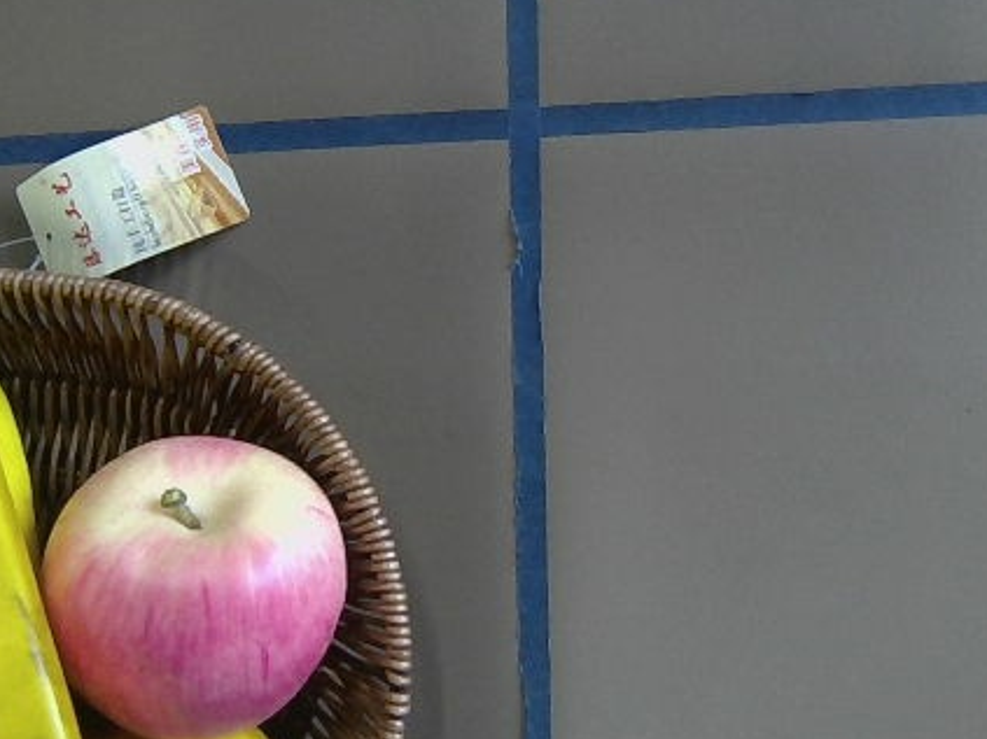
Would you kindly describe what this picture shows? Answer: A brown woven basket holding a pink and yellow apple and some bright yellow items sits on a grey surface marked with blue tape, with a printed tag lying beside it.
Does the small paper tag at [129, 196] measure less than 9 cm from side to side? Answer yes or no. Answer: Yes
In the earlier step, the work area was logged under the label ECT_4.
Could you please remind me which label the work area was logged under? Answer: ECT_4
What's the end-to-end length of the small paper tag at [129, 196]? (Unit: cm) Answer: Roughly 7.2 cm
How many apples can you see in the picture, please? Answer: One
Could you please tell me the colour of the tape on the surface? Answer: Blue
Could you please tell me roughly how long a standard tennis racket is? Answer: A standard adult tennis racket is about 69 centimetres long.
